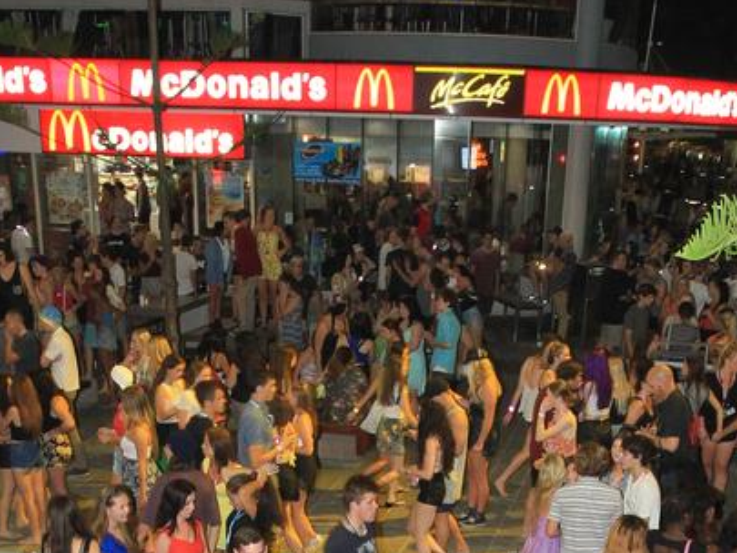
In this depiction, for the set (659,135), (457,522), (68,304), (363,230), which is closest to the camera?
(457,522)

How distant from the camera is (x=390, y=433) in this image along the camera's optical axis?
7989 mm

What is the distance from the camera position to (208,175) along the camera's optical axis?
17.4m

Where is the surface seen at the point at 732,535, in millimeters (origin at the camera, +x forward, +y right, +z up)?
(4723, 2081, -1487)

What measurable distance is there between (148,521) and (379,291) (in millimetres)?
7888

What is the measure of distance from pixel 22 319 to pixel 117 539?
14.9ft

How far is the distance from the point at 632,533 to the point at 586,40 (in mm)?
12600

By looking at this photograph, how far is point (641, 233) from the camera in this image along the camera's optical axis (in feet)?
60.4

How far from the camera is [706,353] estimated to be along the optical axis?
30.1ft

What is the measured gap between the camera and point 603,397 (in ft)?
26.5

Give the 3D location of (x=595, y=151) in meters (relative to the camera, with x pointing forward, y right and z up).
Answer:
(16.80, 4.51, 2.48)

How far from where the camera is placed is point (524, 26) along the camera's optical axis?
16177 millimetres

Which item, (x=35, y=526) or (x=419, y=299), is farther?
(x=419, y=299)

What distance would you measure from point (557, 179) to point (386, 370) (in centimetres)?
887

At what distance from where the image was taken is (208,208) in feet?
57.8

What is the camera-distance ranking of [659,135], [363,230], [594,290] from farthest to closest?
[659,135], [363,230], [594,290]

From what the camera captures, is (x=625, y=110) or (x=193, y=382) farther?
(x=625, y=110)

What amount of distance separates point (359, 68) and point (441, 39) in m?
5.31

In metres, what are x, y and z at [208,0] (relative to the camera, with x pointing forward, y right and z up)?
(16.79, -2.99, 5.20)

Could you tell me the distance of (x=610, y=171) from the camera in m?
18.8

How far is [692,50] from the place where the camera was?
48.3 metres

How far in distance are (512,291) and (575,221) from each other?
1.90 meters

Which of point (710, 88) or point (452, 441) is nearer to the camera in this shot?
point (452, 441)
